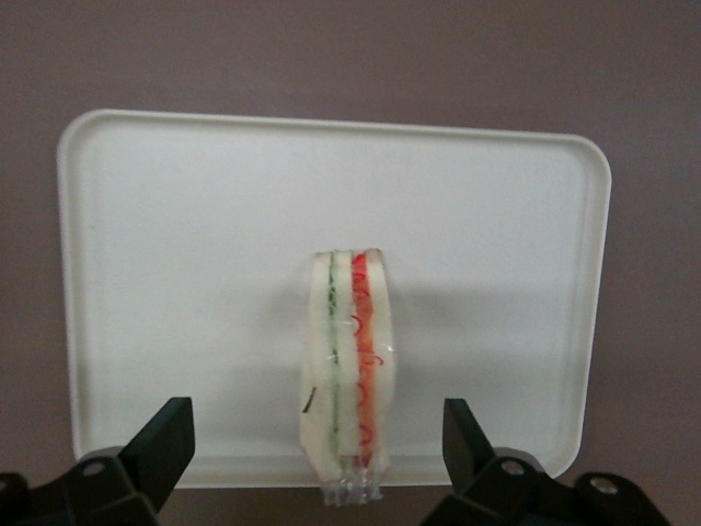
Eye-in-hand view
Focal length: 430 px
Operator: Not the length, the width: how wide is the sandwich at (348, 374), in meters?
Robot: Roughly 0.058m.
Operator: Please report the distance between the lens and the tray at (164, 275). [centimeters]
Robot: It's about 29.9cm away.
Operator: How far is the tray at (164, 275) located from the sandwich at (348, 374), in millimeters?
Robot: Around 151mm, point to point.
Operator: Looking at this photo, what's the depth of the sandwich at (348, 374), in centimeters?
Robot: Estimated at 24.8cm.
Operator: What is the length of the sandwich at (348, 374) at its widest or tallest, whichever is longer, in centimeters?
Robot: Estimated 16.4cm.
